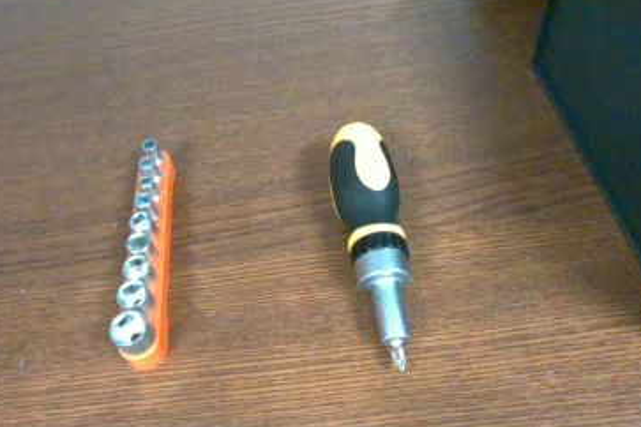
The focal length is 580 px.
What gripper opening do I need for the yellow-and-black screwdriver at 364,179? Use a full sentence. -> Side to side, the width of the yellow-and-black screwdriver at 364,179 is about 2.3 centimeters.
